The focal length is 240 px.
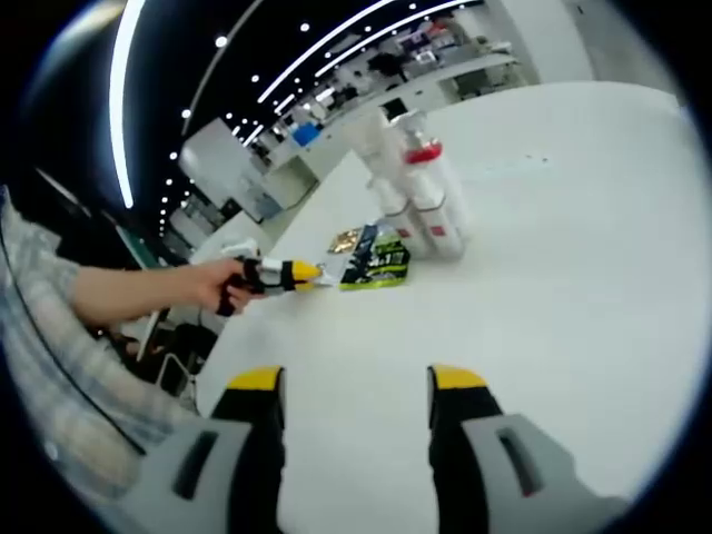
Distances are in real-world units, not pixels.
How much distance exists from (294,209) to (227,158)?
193.2cm

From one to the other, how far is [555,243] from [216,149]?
4923mm

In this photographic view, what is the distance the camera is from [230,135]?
3648mm

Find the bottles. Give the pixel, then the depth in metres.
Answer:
(428, 211), 0.221 metres

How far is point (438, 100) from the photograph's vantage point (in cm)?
158.2

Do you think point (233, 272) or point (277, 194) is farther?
point (277, 194)

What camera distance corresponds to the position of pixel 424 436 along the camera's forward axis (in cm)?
15.3

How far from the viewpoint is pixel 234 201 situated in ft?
12.999

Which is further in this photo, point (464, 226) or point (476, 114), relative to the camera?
point (476, 114)

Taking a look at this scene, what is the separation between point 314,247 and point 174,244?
18.427 feet

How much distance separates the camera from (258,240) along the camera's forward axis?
2.017 metres

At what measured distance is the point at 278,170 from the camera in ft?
10.751

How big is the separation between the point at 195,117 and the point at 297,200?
2.729 m

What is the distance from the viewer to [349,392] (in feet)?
0.746

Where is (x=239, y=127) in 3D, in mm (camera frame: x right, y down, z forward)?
(-2619, -3104, 4094)

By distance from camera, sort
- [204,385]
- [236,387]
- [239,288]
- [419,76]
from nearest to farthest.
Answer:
[236,387] < [239,288] < [204,385] < [419,76]

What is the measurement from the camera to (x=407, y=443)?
0.512 ft

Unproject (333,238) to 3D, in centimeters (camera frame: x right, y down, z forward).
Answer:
(-4.8, -5.5, 48.2)
